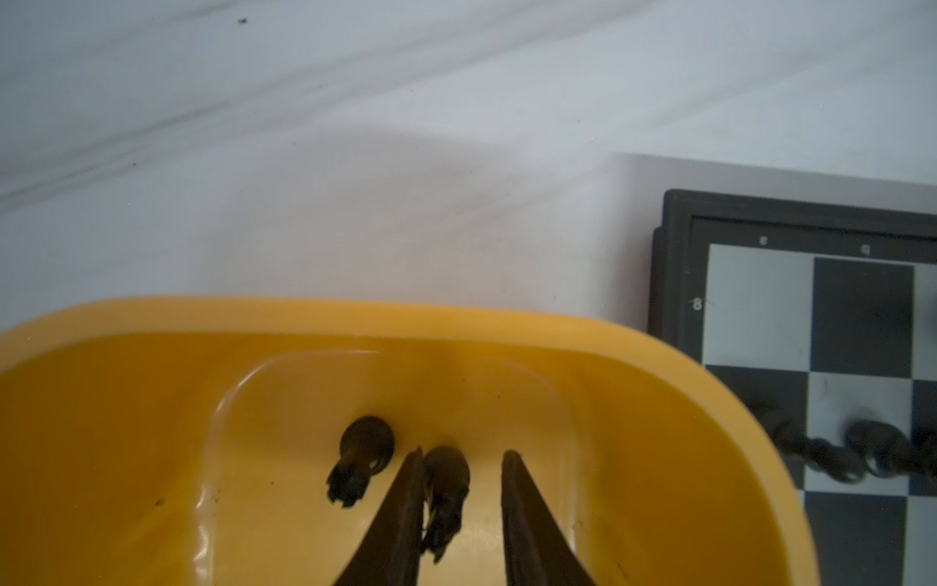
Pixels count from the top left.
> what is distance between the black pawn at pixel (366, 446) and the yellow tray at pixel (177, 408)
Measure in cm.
About 5.6 cm.
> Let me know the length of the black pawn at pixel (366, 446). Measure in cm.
About 2.6 cm.
